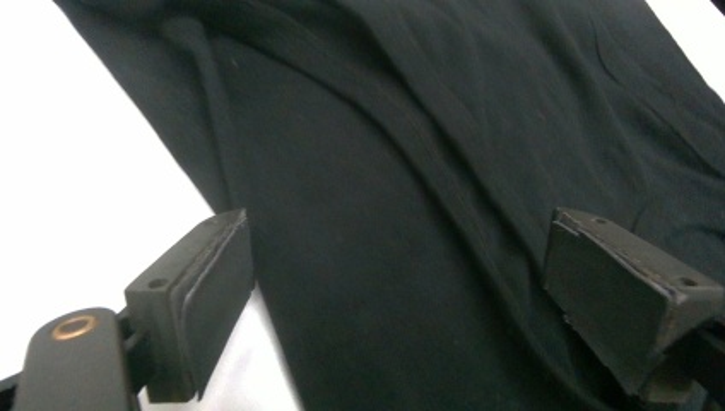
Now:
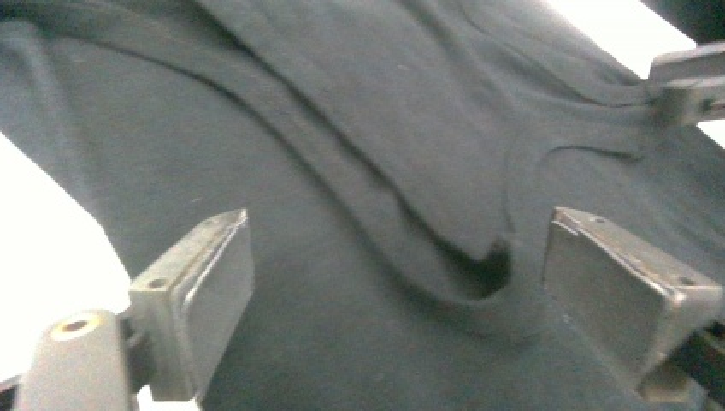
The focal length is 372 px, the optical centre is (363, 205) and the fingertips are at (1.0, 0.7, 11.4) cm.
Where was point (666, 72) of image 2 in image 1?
out of view
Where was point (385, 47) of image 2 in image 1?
[525, 90]
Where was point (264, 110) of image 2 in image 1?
[409, 148]
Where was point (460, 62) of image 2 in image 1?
[594, 115]
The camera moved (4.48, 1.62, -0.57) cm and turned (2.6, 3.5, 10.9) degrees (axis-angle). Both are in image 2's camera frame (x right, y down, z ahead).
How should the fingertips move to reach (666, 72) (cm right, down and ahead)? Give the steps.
Same point in image 1: out of view, so can't triangulate
Depth by eye ≈ 22.9 cm
Right of the camera ≈ 18.9 cm
Down from the camera ≈ -8.3 cm
Offset = (right, down, depth) − fingertips = (18.9, -8.3, 22.9) − (1.0, 0.7, 11.4) = (17.9, -9.0, 11.5) cm
Would the fingertips close on that exact spot? no
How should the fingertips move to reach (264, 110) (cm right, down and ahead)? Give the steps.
Same point in image 1: (409, 148)
Lens distortion: small
Without the rotation = (409, 148) rotated by (-2.6, -3.5, -10.9) degrees = (376, 160)
Parallax in x = 376 − 264 = 112 px
Pixels from centre = 376 − 363 = 13 px
Depth = (focal length × move right − pixels from centre × move ahead) ÷ parallax = (372 × 4.48 − 13 × (-0.57)) ÷ 112 = (1666.56 − (-7.41)) ÷ 112 = 1673.97 ÷ 112 = 14.9 cm
Right of the camera = (x − centre x) × depth ÷ focal length = (264 − 363) × 14.9 ÷ 372 = -4.0 cm
Down from the camera = (y − centre y) × depth ÷ focal length = (110 − 205) × 14.9 ÷ 372 = -3.8 cm
Offset = (right, down, depth) − fingertips = (-4.0, -3.8, 14.9) − (1.0, 0.7, 11.4) = (-5.0, -4.5, 3.5) cm
Would the fingertips close on that exact spot? no
